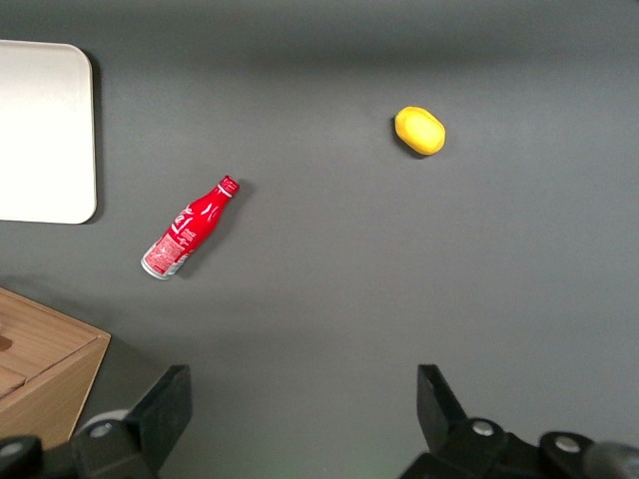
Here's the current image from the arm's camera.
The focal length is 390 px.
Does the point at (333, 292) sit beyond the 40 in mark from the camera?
No.

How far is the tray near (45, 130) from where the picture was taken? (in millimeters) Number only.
580

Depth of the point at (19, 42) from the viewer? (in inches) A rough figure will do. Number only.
22

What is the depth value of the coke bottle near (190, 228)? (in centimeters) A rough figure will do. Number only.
55

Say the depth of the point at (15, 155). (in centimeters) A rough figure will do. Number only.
59

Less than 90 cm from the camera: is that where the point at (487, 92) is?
Yes.

